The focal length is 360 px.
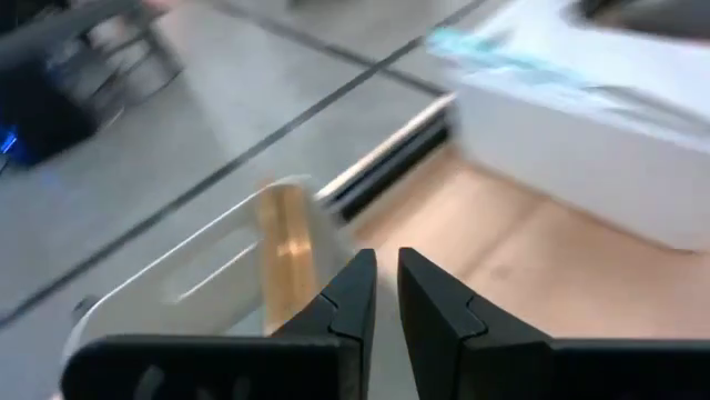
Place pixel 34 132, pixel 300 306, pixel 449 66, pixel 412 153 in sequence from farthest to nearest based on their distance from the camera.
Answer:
pixel 34 132, pixel 412 153, pixel 449 66, pixel 300 306

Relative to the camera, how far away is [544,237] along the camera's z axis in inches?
9.38

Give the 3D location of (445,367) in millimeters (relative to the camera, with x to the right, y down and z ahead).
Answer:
(16, 30, 66)

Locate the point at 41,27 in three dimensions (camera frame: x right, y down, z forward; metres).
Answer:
(-1.668, -0.934, 1.882)

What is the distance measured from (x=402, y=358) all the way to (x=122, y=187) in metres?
2.039

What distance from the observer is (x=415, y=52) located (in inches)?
83.60

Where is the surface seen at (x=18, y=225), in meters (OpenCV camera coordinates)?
(-1.705, 0.103, 1.788)

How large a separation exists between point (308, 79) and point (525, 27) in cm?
199.0

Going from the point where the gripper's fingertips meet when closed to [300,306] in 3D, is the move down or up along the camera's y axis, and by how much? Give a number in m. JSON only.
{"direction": "down", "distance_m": 0.029}

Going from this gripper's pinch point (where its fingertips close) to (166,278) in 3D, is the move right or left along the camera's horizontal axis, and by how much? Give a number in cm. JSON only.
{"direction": "left", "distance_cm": 11.6}

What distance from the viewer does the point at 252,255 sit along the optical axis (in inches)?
8.72

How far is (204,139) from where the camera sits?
6.418 ft

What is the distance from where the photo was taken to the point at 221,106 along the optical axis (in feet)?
7.056

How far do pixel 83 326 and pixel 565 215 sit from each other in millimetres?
290

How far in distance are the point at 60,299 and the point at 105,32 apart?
1.900 m

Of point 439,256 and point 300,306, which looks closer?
point 300,306

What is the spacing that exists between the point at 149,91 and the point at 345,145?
5.466 ft

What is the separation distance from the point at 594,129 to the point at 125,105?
2831 mm

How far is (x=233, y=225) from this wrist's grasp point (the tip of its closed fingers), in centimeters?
12.3

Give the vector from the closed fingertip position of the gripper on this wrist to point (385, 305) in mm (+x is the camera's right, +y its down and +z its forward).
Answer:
(7, 44, 117)

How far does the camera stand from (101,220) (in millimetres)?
1691

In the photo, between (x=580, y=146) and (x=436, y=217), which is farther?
(x=436, y=217)

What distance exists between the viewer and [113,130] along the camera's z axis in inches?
86.95

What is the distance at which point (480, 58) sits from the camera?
233 mm

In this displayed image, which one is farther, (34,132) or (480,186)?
(34,132)

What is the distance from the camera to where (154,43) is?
2596 mm

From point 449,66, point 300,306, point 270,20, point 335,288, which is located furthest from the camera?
point 270,20
